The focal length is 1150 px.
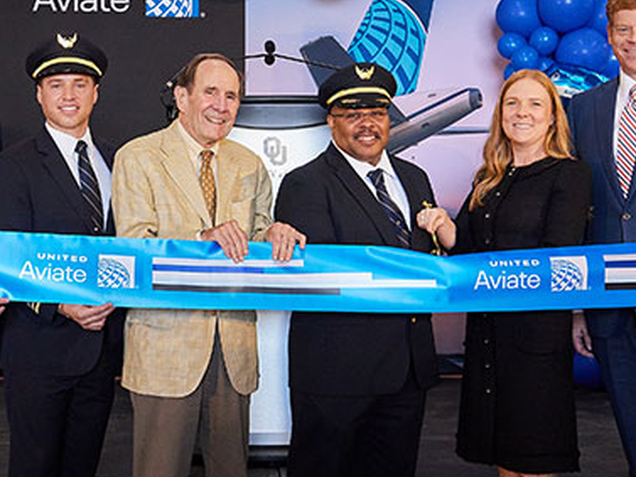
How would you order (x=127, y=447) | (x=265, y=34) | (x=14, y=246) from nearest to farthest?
(x=14, y=246)
(x=127, y=447)
(x=265, y=34)

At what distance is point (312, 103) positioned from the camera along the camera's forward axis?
5.01 m

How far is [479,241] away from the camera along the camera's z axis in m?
3.13

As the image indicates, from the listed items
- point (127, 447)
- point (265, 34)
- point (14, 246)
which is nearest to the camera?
point (14, 246)

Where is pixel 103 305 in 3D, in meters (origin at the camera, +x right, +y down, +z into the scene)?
(-0.55, 0.17, 2.95)

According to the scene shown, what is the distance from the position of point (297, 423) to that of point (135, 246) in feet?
2.10

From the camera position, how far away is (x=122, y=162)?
301cm

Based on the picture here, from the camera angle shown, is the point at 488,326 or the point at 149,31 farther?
the point at 149,31

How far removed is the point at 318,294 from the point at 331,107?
1.63 feet

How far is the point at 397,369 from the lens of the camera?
3027 mm

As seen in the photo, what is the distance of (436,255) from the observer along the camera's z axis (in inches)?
121

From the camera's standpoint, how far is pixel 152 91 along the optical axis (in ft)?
20.3

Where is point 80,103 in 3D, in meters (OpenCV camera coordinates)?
(-0.62, -0.35, 2.98)

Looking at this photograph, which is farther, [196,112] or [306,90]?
[306,90]

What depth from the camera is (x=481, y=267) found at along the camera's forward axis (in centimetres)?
305

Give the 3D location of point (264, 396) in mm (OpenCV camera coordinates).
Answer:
(-179, 523, 3775)

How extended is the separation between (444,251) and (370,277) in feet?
1.03

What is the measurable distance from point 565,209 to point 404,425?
0.71 metres

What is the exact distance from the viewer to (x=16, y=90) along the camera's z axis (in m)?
5.95

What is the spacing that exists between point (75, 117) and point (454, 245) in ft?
3.53

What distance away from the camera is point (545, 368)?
118 inches

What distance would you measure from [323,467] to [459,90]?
3.23m

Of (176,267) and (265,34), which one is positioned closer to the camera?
(176,267)
